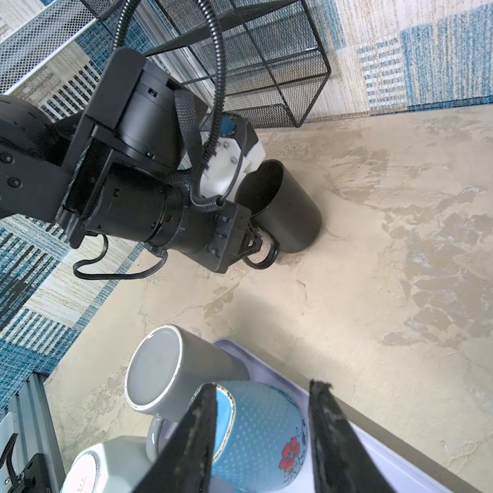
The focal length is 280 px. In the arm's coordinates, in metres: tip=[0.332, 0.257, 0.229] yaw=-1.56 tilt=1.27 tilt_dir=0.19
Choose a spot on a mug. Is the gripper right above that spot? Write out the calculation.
Mug: at (283, 204)
Where the gripper would land: (387, 470)
Gap right in the picture ~ -0.030 m
Gap up in the picture ~ 0.234 m
Picture right, in the arm's axes = (cos(yaw), sin(yaw)) = (cos(-1.56), sin(-1.56)) = (0.011, -1.000)
Picture up, in the arm's axes = (-sin(yaw), cos(yaw)) = (1.000, 0.011)
Move = gap right * picture right + gap up * picture up = -0.030 * (0.011, -1.000) + 0.234 * (1.000, 0.011) = (0.234, 0.033) m
Goal = tip + move = (0.332, 0.257) + (0.234, 0.033) = (0.566, 0.290) m
Length of the move = sqrt(0.234**2 + 0.033**2) = 0.236 m
Lined up (within 0.02 m)? 0.236 >= 0.02, so no
